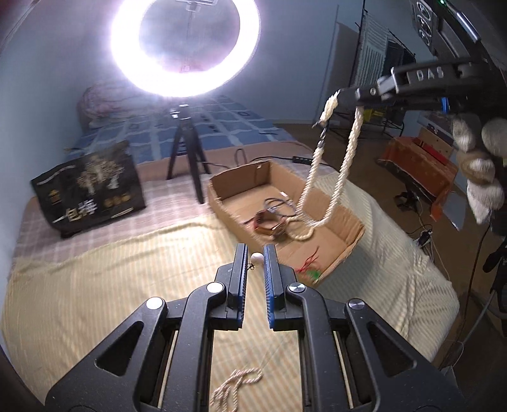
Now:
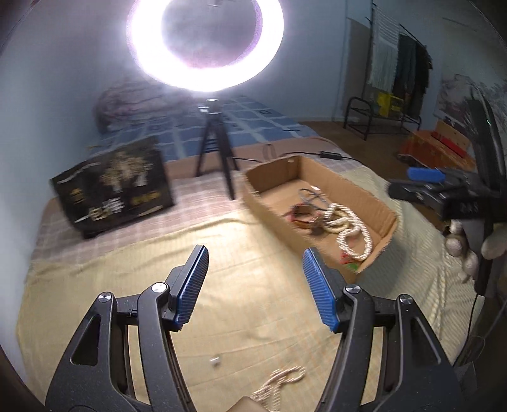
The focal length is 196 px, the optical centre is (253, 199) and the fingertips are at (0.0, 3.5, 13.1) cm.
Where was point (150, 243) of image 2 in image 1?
[122, 244]
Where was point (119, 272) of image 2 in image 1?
[93, 271]
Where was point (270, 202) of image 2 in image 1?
[235, 207]
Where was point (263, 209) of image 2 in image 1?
[226, 215]
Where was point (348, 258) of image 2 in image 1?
[309, 265]
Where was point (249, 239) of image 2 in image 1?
[213, 243]
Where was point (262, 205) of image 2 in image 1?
[225, 212]
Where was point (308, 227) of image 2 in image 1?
[271, 234]
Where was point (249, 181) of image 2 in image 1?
[213, 187]
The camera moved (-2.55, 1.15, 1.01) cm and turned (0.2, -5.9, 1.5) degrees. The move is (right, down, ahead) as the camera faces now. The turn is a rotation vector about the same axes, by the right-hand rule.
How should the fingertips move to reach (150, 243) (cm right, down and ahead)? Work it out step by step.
Same point in image 1: (122, 244)
Lens distortion: too large to triangulate
Estimated depth ≈ 29.6 cm
Right of the camera ≈ -17.7 cm
Down from the camera ≈ 7.5 cm
Offset = (right, down, depth) - fingertips = (-17.7, 7.5, 29.6) - (0.0, 3.5, 13.1) = (-17.7, 4.0, 16.5) cm
Is that point where the fingertips would close? no
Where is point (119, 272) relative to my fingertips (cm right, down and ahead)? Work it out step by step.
Same point in image 1: (93, 271)
Lens distortion: too large to triangulate
Estimated depth ≈ 24.4 cm
Right of the camera ≈ -21.6 cm
Down from the camera ≈ 11.7 cm
Offset = (right, down, depth) - fingertips = (-21.6, 11.7, 24.4) - (0.0, 3.5, 13.1) = (-21.6, 8.2, 11.3) cm
Is that point where the fingertips would close? no
